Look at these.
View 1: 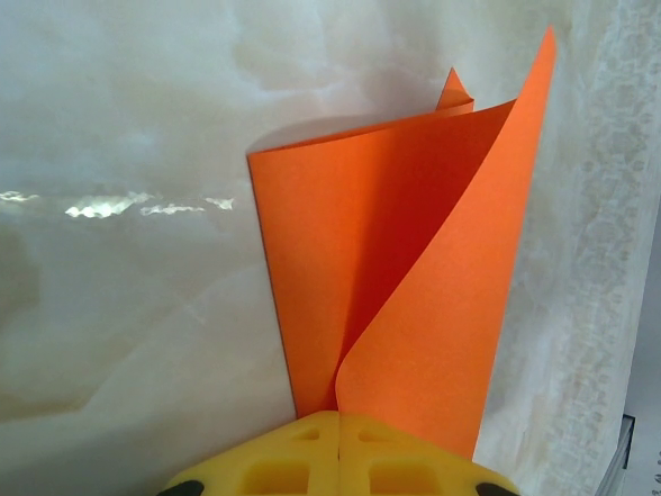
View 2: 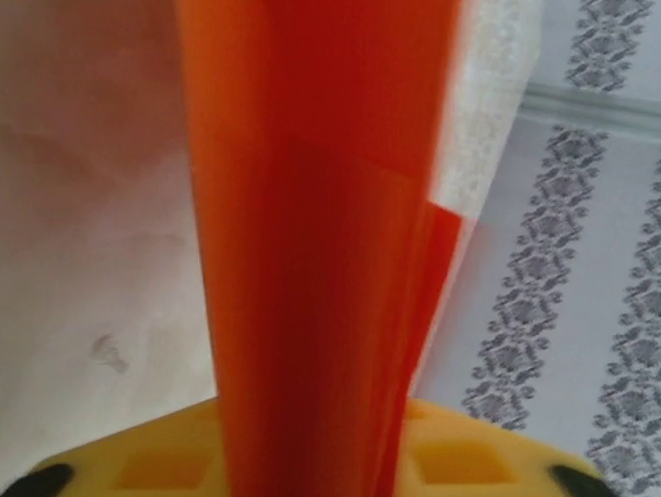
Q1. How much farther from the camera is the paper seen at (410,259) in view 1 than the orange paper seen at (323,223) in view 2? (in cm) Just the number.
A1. 3.5

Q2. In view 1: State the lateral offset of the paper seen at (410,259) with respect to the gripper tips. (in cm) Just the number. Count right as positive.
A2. 1.5

